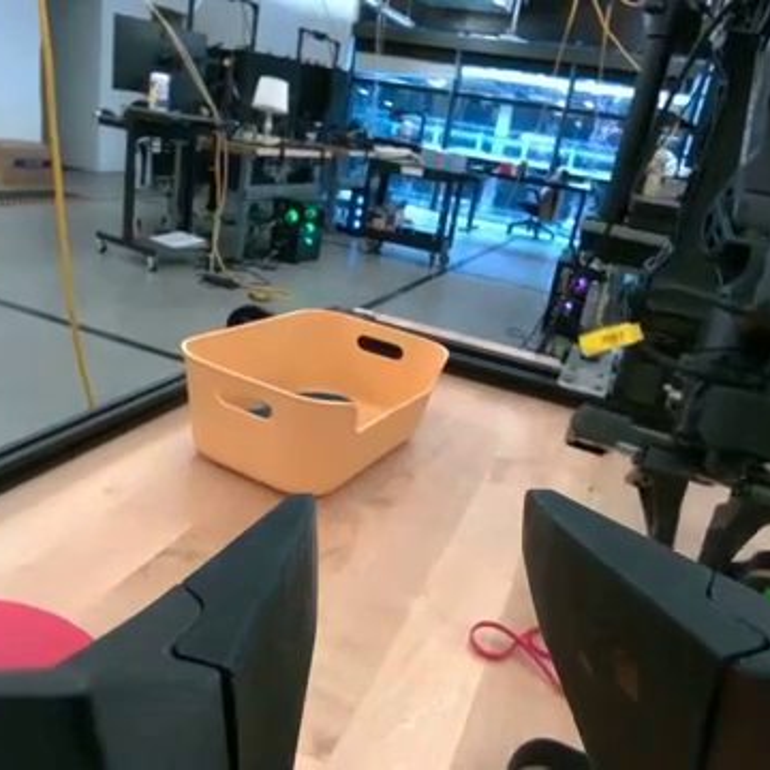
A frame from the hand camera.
Is the workstation at pixel <381, 533> less than 5 in from where the fingers end?
Answer:
No
